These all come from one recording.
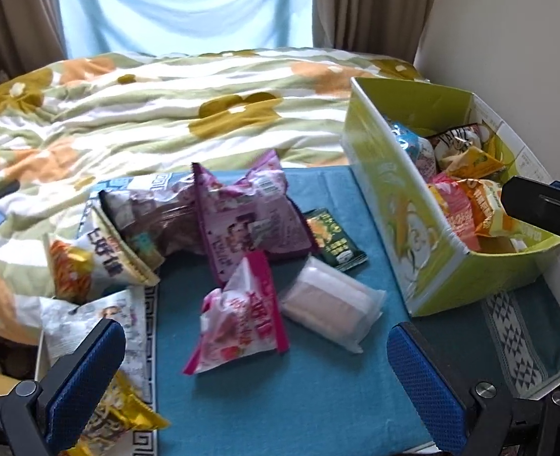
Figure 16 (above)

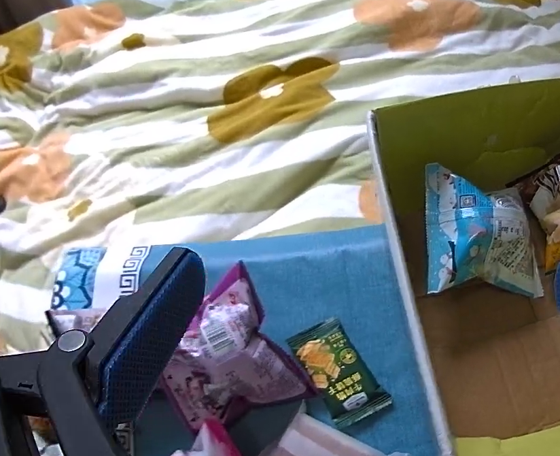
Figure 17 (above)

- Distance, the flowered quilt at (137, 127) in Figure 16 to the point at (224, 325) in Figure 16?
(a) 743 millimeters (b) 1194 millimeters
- (a) 743 millimeters
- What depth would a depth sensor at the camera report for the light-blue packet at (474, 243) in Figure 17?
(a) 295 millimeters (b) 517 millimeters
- (a) 295 millimeters
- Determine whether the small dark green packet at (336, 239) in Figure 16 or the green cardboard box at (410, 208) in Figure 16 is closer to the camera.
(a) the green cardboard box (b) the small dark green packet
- (a) the green cardboard box
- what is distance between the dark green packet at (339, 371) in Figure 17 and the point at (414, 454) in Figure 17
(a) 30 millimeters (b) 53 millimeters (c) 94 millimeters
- (c) 94 millimeters
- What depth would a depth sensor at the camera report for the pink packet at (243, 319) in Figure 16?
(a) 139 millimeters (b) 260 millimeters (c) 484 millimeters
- (b) 260 millimeters
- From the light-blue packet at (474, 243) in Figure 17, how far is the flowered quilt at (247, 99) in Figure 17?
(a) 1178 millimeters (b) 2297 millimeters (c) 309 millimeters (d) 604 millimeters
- (d) 604 millimeters
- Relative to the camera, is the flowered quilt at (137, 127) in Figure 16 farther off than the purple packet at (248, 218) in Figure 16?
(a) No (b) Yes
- (b) Yes
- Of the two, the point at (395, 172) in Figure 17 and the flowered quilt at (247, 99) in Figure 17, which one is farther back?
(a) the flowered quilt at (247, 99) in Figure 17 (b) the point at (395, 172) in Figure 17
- (a) the flowered quilt at (247, 99) in Figure 17
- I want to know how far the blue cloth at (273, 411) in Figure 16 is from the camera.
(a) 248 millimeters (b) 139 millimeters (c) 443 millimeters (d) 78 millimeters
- (a) 248 millimeters
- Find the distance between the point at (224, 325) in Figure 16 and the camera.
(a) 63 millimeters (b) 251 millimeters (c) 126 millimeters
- (b) 251 millimeters
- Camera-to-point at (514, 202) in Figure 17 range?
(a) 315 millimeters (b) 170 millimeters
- (a) 315 millimeters
